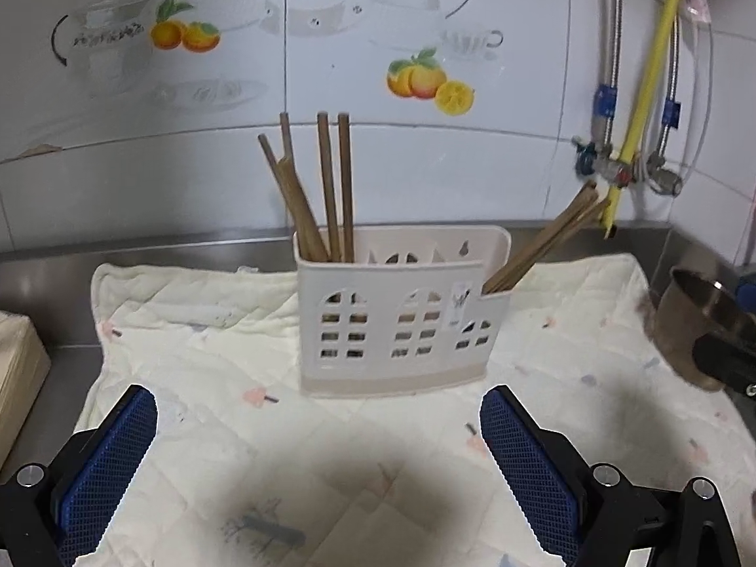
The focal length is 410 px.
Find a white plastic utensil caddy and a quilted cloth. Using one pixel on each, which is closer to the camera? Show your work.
White plastic utensil caddy: pixel (403, 317), depth: about 32.0 cm
Quilted cloth: pixel (290, 548), depth: about 23.4 cm
Depths: 23.4 < 32.0
Closer: quilted cloth
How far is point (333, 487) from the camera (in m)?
0.28
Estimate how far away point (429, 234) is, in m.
0.36
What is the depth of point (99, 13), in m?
0.28
